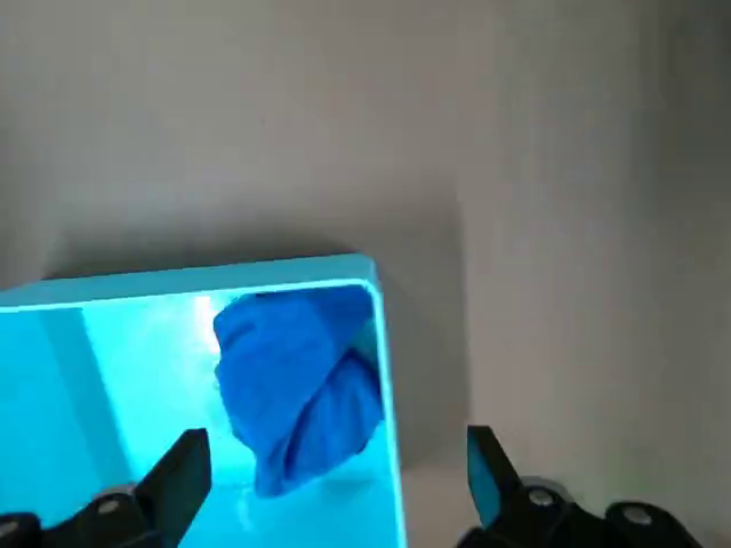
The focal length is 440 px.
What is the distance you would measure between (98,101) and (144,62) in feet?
0.16

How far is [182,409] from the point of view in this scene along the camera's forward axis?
399 mm

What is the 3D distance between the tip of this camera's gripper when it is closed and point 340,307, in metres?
0.18

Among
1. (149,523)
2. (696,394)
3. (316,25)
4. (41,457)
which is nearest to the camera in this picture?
(149,523)

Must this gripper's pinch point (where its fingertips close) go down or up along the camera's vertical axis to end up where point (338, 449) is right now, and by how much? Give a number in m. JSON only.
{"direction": "down", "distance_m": 0.085}

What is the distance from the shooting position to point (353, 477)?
1.340 ft

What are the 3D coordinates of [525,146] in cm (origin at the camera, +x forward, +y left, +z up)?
(32.5, -11.7, 9.5)

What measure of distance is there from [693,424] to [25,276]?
1.940 ft

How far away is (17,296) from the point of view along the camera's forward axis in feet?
1.00

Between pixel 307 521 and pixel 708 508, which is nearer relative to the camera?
pixel 307 521

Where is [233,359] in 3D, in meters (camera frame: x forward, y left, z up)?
(0.344, 0.104, -0.065)

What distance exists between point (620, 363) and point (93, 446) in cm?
46.0

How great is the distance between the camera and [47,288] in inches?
12.88

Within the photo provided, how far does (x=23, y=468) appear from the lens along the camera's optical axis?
1.081 feet

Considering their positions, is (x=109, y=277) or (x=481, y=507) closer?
(x=481, y=507)

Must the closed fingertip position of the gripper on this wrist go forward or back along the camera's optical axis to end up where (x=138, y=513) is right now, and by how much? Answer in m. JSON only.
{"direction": "back", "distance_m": 0.056}

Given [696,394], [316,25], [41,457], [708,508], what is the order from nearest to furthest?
[316,25]
[41,457]
[696,394]
[708,508]

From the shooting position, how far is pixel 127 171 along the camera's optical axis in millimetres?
349

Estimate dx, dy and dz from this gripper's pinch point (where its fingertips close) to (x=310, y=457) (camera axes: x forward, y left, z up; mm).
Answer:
(187, 36, -86)

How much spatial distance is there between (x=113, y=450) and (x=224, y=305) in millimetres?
178

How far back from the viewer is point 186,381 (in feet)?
1.28

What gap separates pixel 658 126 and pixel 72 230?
18.21 inches

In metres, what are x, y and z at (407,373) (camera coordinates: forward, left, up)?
(0.382, -0.035, -0.085)

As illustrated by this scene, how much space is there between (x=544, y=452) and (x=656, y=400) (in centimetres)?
10.4

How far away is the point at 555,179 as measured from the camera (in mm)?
330

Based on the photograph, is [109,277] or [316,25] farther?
[109,277]

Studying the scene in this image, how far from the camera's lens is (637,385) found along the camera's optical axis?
1.219 feet
